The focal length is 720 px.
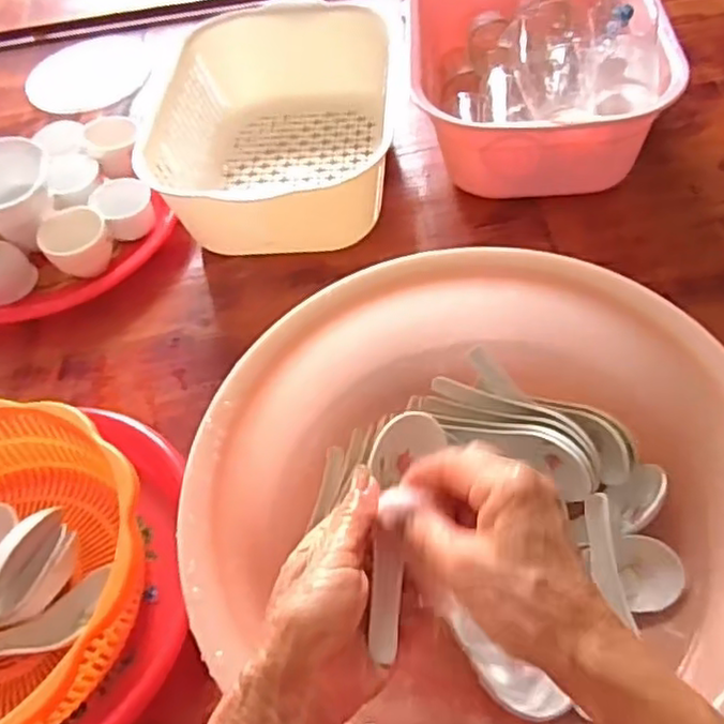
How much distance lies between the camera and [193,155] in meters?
0.719

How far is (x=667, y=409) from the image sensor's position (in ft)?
1.534

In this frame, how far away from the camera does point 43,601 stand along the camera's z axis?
1.563 ft

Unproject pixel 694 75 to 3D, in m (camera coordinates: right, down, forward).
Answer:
(0.360, -0.310, 0.743)

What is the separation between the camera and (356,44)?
2.388ft

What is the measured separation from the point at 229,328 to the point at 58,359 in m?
0.150

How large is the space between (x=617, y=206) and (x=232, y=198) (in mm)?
348

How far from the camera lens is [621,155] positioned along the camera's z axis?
619 mm

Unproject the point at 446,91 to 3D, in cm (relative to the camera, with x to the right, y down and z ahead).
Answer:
(8.4, -27.1, 70.6)

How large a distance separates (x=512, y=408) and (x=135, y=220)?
402mm

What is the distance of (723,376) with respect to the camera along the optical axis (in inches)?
16.15

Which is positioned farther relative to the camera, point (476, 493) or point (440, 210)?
point (440, 210)

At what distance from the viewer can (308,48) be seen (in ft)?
2.425

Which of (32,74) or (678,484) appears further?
(32,74)

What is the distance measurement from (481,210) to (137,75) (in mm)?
509

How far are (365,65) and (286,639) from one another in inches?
23.49

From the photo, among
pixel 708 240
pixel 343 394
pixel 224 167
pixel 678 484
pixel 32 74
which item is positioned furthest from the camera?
pixel 32 74

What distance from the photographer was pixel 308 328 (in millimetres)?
475

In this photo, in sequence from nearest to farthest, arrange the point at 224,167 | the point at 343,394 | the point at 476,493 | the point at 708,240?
the point at 476,493 < the point at 343,394 < the point at 708,240 < the point at 224,167

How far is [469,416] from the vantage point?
50.1 centimetres

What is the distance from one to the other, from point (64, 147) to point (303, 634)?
55.0cm

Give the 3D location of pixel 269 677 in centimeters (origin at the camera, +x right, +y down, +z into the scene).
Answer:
(-3.9, 13.3, 31.9)

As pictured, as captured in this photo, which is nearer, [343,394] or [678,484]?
[678,484]
